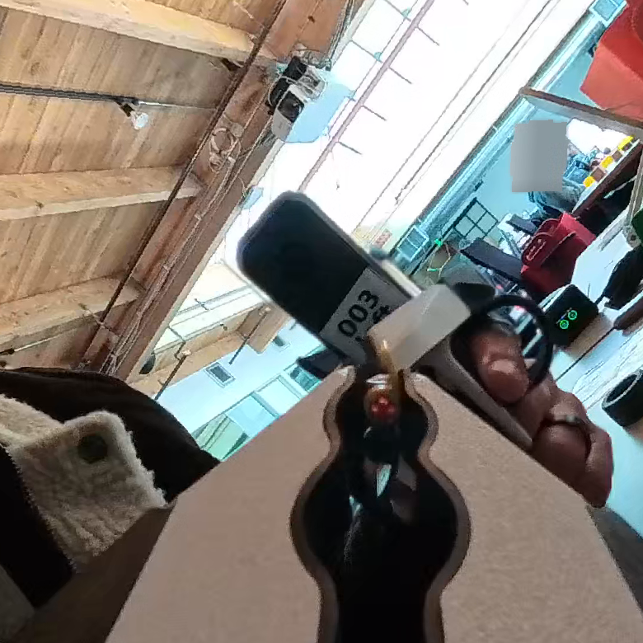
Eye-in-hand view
(1) I want to know how far the spot at <314, 401> is from the camera. (in mm) Just the number.
Solution: 120
(2) Please tell me the depth of the spot at <293, 465> as seen from the camera. (in mm) Just the number.
Solution: 102
(3) How much distance separates the camera from the spot at <28, 633> in mm? Just the number.
Solution: 74
(4) What's the distance to the spot at <445, 326> from the camera position in mm? Just the number.
Solution: 195
(5) Is the camera closer to the spot at <309, 503> than to the spot at <95, 529>?
Solution: Yes.
